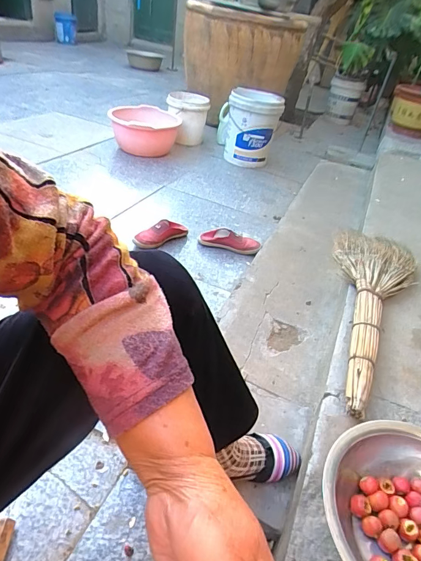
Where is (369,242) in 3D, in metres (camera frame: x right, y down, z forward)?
(0.522, -0.125, 1.216)

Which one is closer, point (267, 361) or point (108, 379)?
point (108, 379)

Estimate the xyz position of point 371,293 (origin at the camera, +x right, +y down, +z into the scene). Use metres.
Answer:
(0.410, 0.032, 0.949)

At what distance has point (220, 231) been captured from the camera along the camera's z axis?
151.3 cm

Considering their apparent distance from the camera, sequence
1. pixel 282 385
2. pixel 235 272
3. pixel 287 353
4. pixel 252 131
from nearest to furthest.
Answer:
pixel 282 385 → pixel 287 353 → pixel 235 272 → pixel 252 131

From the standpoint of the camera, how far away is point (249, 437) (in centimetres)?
68.6

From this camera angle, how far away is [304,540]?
0.517 metres

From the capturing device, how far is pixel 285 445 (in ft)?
2.333

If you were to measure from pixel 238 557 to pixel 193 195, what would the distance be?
1793 millimetres

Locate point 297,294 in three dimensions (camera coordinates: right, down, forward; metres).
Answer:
(0.275, 0.044, 1.181)

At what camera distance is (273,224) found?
5.707 ft

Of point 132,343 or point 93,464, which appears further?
point 93,464

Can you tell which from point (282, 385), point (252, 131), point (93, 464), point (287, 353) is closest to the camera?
point (93, 464)

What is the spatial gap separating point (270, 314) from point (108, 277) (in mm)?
831

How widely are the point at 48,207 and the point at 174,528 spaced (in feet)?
0.754

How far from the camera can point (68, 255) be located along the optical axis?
0.289m

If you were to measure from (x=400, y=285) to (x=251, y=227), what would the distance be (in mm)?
801

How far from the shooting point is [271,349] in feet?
3.178

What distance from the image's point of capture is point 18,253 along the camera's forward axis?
243 millimetres

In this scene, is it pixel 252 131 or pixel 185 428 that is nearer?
pixel 185 428

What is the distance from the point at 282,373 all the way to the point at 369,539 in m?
0.414

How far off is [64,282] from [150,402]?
11.5 centimetres

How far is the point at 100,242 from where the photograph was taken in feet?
0.999
